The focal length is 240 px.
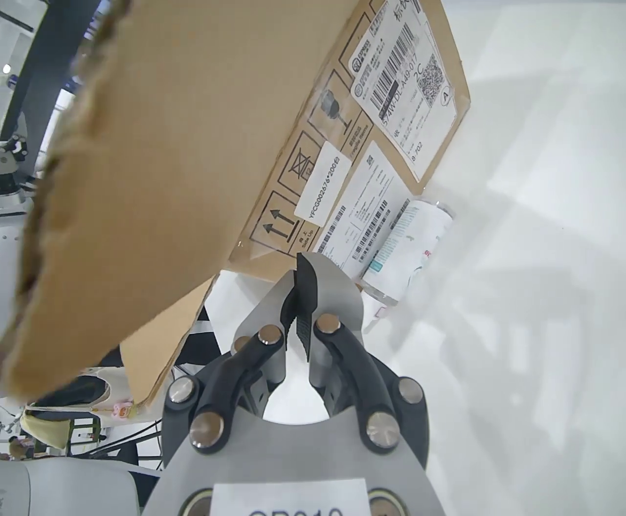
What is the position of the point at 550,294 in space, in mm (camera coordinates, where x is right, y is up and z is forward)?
(172, -28, 158)

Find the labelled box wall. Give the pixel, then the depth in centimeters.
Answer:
(313, 147), 14.5 centimeters

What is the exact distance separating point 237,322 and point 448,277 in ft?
1.072

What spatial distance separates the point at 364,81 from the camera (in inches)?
5.72

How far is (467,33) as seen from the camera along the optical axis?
0.255m

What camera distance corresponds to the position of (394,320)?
0.230 m

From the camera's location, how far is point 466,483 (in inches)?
6.27

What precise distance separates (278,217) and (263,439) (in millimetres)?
119

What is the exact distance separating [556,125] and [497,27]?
0.155m

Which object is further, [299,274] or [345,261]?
[345,261]

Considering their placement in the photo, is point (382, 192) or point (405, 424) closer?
point (405, 424)

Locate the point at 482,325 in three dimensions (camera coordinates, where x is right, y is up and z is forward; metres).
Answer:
(0.137, -0.055, 0.182)

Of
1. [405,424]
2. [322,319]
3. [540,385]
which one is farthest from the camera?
[540,385]

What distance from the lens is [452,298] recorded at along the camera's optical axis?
7.94 inches

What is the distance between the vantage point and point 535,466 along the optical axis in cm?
13.7

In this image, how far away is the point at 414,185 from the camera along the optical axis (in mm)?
231

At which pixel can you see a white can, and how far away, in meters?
(408, 245), 0.211 meters

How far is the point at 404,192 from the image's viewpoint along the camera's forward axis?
0.738 feet
